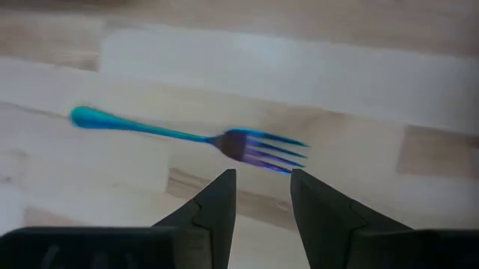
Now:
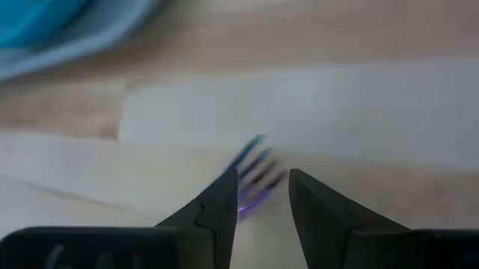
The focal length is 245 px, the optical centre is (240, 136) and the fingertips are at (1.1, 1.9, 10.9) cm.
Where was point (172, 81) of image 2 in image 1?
[146, 28]
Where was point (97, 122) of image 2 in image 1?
[77, 54]
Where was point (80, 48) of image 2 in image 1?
out of view
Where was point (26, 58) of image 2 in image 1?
out of view
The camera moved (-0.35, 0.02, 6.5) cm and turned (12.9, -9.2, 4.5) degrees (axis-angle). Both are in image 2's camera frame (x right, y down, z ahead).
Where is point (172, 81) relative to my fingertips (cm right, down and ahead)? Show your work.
Match in image 1: (146, 28)
Lens distortion: small, but the parallax is too slight for a reliable depth
Estimated depth ≈ 16.5 cm
Right of the camera = (x − centre x) × depth ÷ focal length = (172 − 240) × 16.5 ÷ 245 = -4.6 cm
Down from the camera = (y − centre y) × depth ÷ focal length = (81 − 136) × 16.5 ÷ 245 = -3.7 cm
From the fingertips = (right, down, depth) − fingertips = (-4.6, -3.7, 16.5) − (1.1, 1.9, 10.9) = (-5.7, -5.6, 5.6) cm
Between the fingers? no
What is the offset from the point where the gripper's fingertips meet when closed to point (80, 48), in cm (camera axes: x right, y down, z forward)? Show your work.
Match in image 1: out of view, so can't triangulate
Estimated depth ≈ 17.6 cm
Right of the camera ≈ -11.7 cm
Down from the camera ≈ -6.4 cm
From the fingertips = (right, down, depth) − fingertips = (-11.7, -6.4, 17.6) − (1.1, 1.9, 10.9) = (-12.8, -8.3, 6.7) cm
Between the fingers? no
